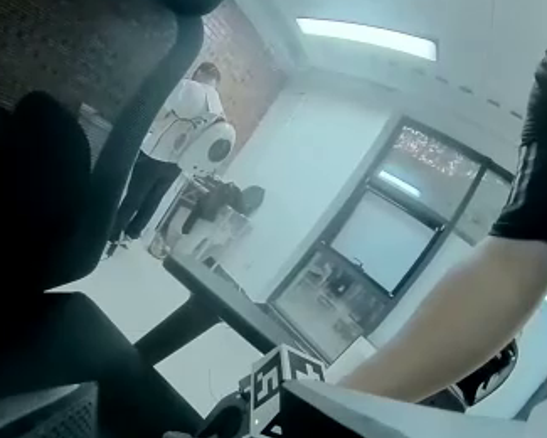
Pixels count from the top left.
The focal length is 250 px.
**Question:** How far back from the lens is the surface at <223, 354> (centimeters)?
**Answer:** 151.6 centimeters.

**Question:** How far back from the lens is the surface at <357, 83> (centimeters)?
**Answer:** 291.2 centimeters.

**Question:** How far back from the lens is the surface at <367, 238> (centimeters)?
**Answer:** 276.8 centimeters.

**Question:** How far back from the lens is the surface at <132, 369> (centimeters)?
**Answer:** 30.1 centimeters.

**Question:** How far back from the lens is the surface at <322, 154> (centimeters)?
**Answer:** 283.0 centimeters.

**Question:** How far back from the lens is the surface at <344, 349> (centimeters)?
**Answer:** 252.0 centimeters.

